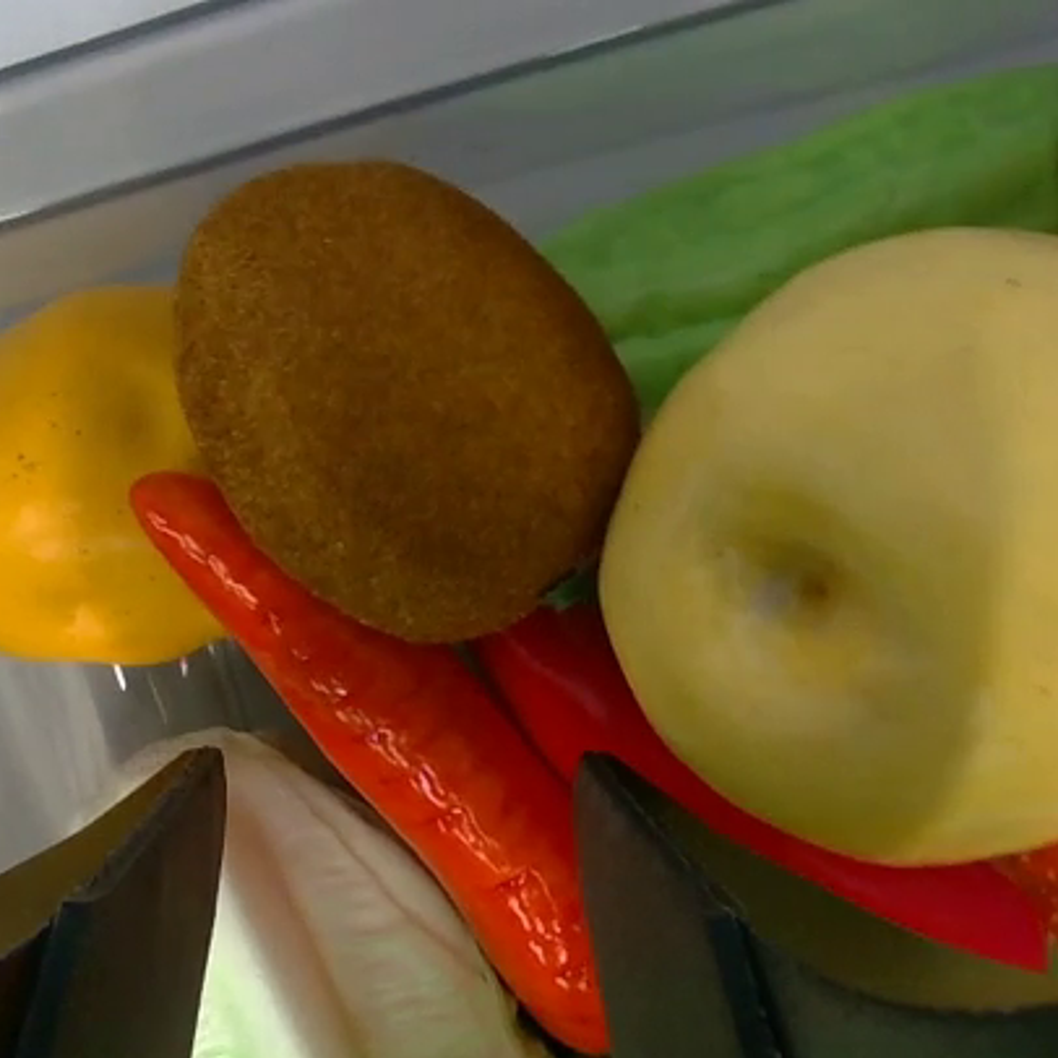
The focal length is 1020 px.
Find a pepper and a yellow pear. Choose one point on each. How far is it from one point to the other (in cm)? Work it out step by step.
Pepper: pixel (392, 710), depth ≈ 15.9 cm
Yellow pear: pixel (913, 574), depth ≈ 10.2 cm
Gap across the image ≈ 5.6 cm
Depth gap = 15.9 - 10.2 = 5.7 cm
Distance = √(gap across the image² + depth gap²) = √(5.6² + 5.7²) = 8.0 cm
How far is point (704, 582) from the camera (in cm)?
11.1
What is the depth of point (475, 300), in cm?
11.9
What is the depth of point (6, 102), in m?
0.12
